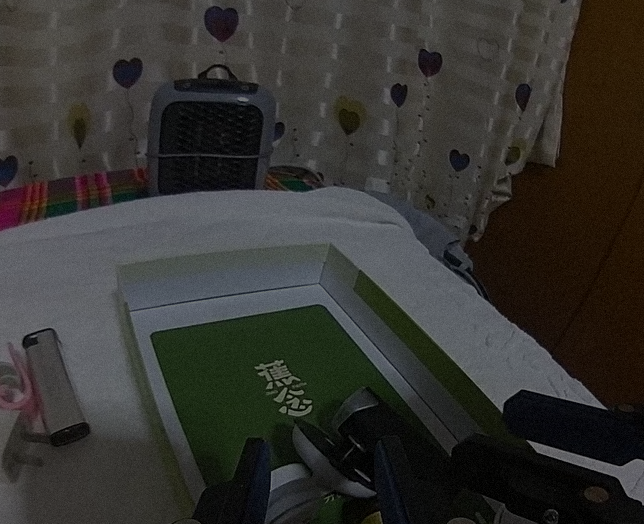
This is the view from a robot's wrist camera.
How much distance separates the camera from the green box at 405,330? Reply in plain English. The picture puts the green box at 405,330 at a depth of 23 cm.
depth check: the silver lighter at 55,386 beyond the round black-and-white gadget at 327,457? yes
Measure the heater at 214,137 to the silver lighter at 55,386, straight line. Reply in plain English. The heater at 214,137 and the silver lighter at 55,386 sit about 26 cm from each other.
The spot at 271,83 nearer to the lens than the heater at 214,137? no
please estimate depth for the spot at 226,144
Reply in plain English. The depth at the spot at 226,144 is 37 cm.
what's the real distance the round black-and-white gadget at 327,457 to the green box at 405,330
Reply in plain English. The 3D distance between the round black-and-white gadget at 327,457 and the green box at 405,330 comes to 11 cm.
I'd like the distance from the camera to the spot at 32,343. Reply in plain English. The depth of the spot at 32,343 is 19 cm.
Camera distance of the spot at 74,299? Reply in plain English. The z-distance from the camera to the spot at 74,299 is 23 cm.
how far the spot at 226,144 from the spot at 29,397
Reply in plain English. The distance of the spot at 226,144 from the spot at 29,397 is about 28 cm.
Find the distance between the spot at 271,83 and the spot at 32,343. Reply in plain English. The real-world distance between the spot at 271,83 and the spot at 32,343 is approximately 62 cm.
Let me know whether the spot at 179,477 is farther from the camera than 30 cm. no
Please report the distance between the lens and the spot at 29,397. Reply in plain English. The spot at 29,397 lies at roughly 15 cm from the camera.
